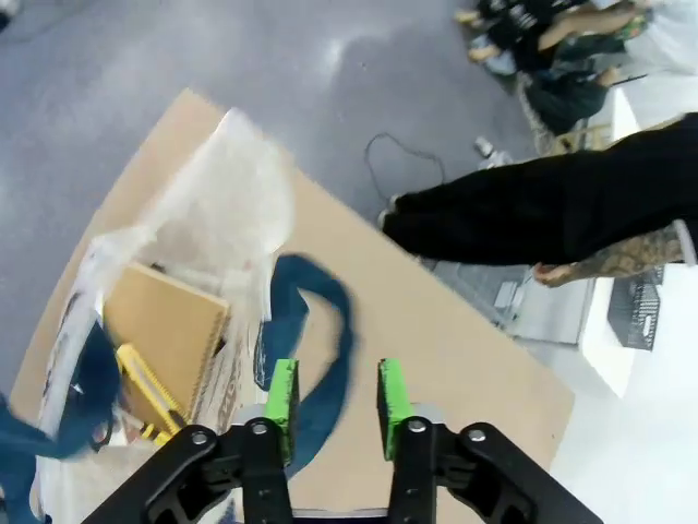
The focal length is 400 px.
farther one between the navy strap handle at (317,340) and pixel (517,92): Pixel (517,92).
